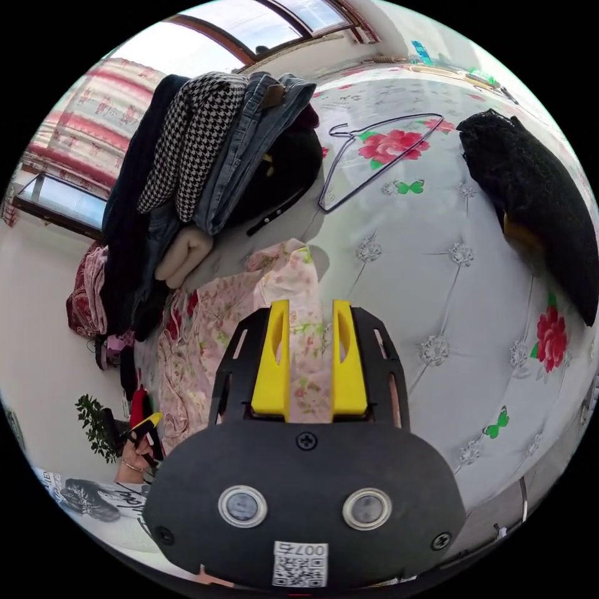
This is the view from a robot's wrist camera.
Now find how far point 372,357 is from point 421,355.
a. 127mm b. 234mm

a.

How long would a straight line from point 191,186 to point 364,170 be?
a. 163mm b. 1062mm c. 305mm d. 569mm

c.

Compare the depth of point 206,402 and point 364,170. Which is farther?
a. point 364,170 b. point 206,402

b.

